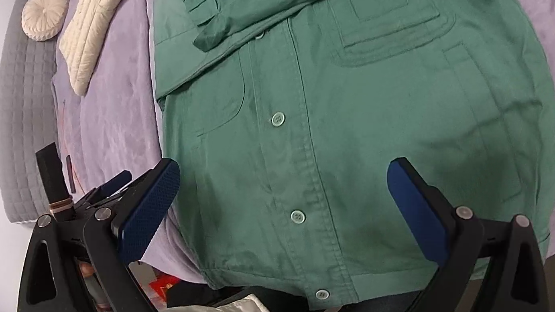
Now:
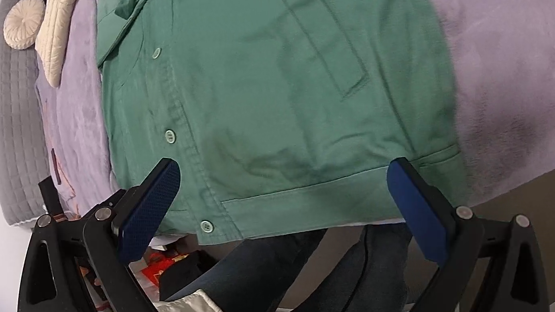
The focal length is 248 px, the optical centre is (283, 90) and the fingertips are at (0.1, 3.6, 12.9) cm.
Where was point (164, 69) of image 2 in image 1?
[301, 146]
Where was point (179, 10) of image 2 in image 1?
[314, 74]
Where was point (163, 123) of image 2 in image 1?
[290, 203]
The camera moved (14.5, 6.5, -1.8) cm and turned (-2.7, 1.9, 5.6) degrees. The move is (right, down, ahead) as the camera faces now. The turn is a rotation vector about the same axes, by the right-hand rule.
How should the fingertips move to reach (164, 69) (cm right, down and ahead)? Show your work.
Same point in image 1: (301, 146)
Lens distortion: too large to triangulate
Depth: about 26.2 cm
Right of the camera: about -13.7 cm
Down from the camera: about -2.5 cm
Offset = (right, down, depth) - fingertips = (-13.7, -2.5, 26.2) - (0.1, 3.6, 12.9) = (-13.8, -6.1, 13.3) cm
Between the fingers? no
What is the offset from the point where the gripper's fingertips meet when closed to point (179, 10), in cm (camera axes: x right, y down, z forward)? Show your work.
Same point in image 1: (314, 74)
Lens distortion: too large to triangulate
Depth: about 26.5 cm
Right of the camera: about -12.4 cm
Down from the camera: about -9.6 cm
Offset = (right, down, depth) - fingertips = (-12.4, -9.6, 26.5) - (0.1, 3.6, 12.9) = (-12.5, -13.2, 13.6) cm
Between the fingers? no
